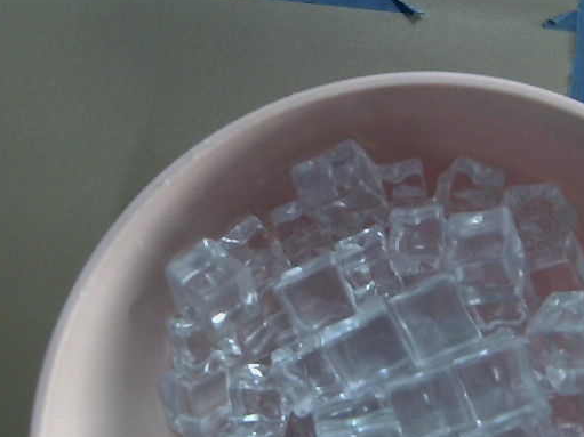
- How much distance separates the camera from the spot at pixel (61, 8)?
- Approx. 0.252 meters
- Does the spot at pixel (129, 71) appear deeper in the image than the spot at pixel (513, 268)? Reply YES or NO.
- YES
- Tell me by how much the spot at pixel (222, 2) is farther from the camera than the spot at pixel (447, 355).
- Approx. 0.079 meters
